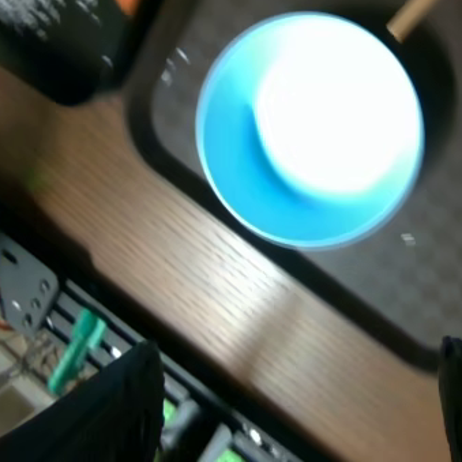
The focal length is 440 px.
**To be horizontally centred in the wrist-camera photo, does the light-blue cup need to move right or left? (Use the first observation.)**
Left.

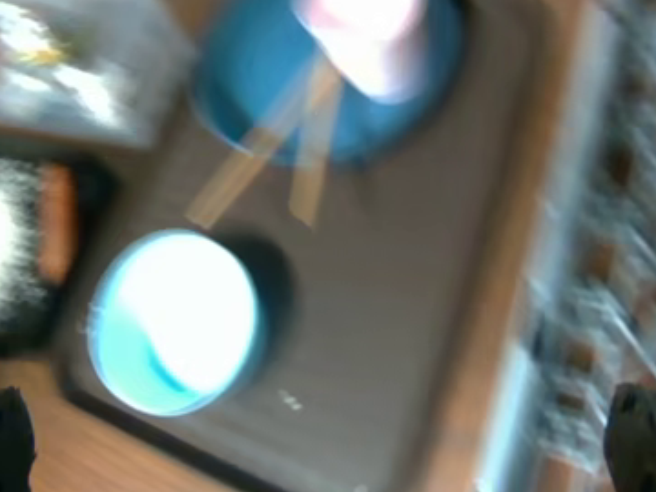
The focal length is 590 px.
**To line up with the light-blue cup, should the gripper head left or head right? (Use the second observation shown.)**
Left.

